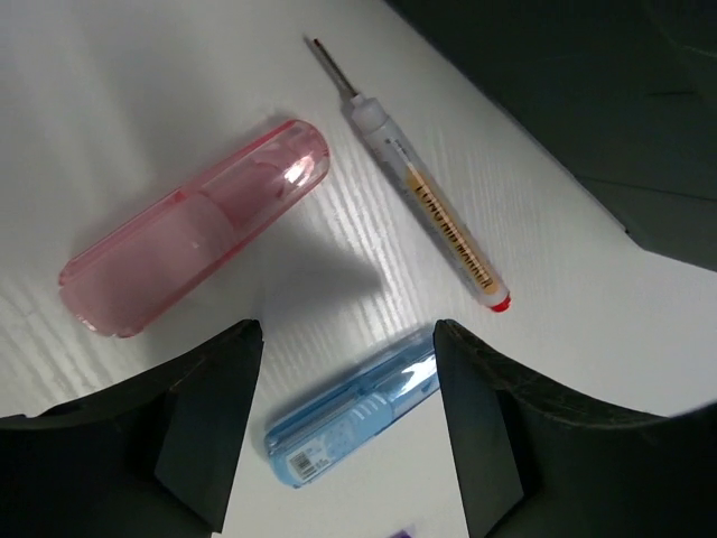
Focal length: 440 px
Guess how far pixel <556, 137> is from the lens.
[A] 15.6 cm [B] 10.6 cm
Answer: A
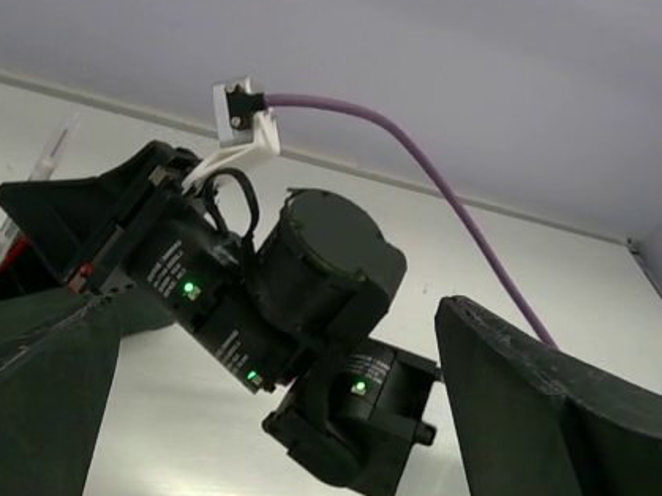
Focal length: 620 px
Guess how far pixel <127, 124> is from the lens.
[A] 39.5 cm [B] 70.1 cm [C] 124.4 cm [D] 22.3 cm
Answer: B
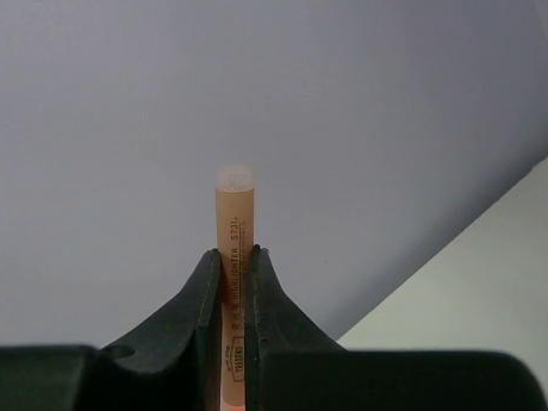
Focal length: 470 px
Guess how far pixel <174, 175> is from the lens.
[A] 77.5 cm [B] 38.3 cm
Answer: B
